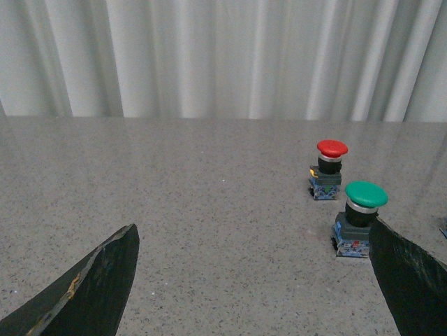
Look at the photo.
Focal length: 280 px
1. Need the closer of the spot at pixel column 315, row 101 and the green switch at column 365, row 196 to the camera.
the green switch at column 365, row 196
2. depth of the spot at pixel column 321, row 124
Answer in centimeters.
65.2 cm
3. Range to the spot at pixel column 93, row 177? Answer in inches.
17.2 in
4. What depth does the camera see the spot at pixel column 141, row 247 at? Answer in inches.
12.1 in
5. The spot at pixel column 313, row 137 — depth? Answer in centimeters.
58.3 cm
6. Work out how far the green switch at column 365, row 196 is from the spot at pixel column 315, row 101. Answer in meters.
0.440 m
